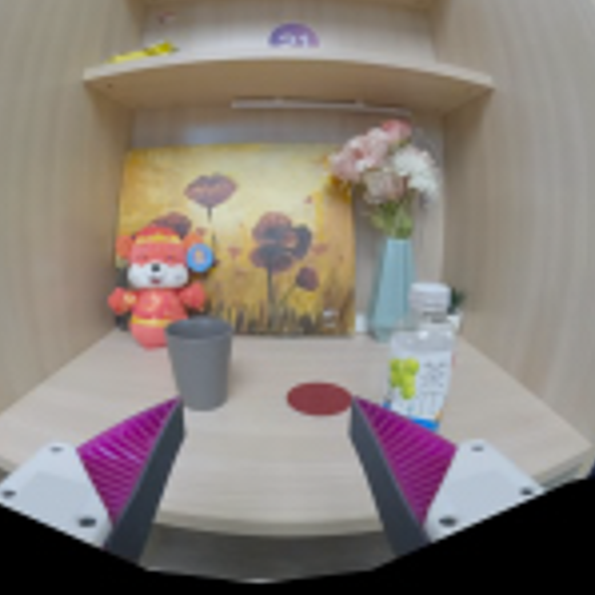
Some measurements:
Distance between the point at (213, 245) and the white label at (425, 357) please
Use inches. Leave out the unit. 19.8
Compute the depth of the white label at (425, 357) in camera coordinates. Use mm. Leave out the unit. 298
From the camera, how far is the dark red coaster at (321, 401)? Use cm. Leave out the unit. 45.5
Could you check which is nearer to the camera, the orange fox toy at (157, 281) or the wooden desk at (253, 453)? wooden desk
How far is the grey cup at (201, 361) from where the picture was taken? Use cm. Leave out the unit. 39.2
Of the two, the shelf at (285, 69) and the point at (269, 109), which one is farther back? point at (269, 109)
